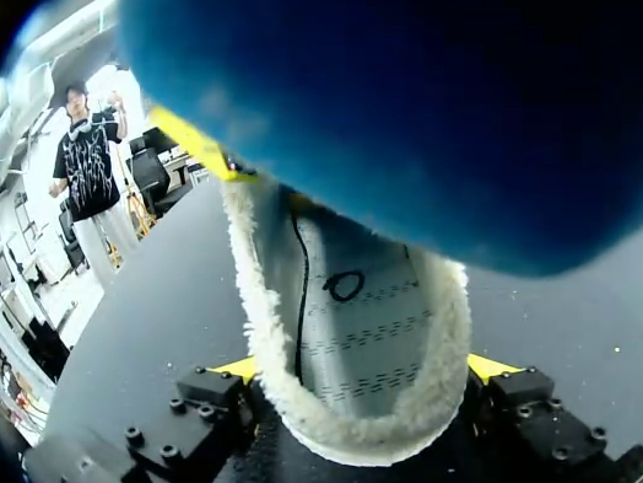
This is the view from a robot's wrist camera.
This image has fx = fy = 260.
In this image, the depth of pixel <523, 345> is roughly 8.9 centimeters.
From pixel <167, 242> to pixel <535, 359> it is 36.9 centimeters.
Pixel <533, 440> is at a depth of 3.0 centimeters.
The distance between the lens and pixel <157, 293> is 19.5 centimeters.
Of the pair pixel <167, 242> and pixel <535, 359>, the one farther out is pixel <167, 242>.
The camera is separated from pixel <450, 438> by 6.5 centimeters.
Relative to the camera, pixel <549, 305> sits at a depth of 10.2 centimeters.
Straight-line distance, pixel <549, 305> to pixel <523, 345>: 3.9 centimeters.
